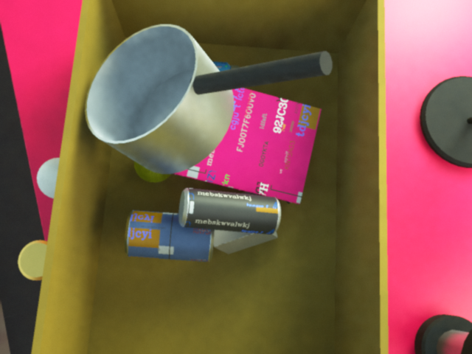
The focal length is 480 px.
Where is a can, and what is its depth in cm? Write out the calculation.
Position in the image: (166, 237)
Edges: (125, 233), (213, 239)
Apparent size = √((213 - 125)² + (239 - 233)²) = 88 px
Real size ≈ 12.0 cm
Depth = focal length · real size / apparent size = 480 · 12.0 / 88 = 65.5 cm
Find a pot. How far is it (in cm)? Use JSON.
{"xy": [160, 85], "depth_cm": 70.9}
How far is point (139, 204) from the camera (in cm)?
79.3
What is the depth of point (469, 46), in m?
0.885
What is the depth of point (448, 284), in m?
0.788
